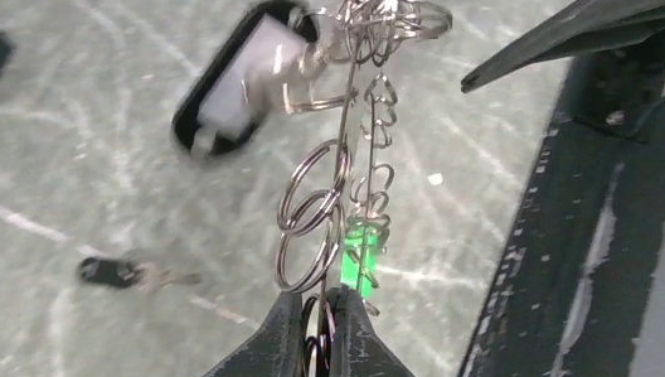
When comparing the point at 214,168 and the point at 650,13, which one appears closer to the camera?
the point at 650,13

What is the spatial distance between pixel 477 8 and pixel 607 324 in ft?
1.018

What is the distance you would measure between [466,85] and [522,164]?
29.8 centimetres

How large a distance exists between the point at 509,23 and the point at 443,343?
307mm

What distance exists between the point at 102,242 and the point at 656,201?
1.514 feet

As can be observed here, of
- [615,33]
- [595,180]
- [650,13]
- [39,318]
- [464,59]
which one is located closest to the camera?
[650,13]

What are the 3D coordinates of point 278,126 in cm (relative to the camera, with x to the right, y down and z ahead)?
(-4.6, -5.3, 48.4)

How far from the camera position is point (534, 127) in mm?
479

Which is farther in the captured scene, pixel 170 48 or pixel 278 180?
pixel 170 48

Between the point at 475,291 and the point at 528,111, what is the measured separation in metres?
0.173

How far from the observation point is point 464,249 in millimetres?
439

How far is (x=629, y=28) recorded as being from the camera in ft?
0.640

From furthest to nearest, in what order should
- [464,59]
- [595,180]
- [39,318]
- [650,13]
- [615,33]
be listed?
[464,59]
[595,180]
[39,318]
[615,33]
[650,13]

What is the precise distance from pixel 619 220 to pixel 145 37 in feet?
1.476

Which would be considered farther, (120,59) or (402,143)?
(120,59)

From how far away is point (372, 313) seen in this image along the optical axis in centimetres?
41.6

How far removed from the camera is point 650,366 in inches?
15.65

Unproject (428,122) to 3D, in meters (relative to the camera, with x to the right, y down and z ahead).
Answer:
(0.085, -0.057, 0.483)

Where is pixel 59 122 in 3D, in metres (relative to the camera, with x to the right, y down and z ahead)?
(-0.239, -0.057, 0.489)

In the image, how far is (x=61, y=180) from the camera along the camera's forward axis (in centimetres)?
46.8

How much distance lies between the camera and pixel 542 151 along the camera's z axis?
1.541 feet

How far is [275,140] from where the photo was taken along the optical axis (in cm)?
47.9

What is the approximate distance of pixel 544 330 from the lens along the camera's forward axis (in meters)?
0.411
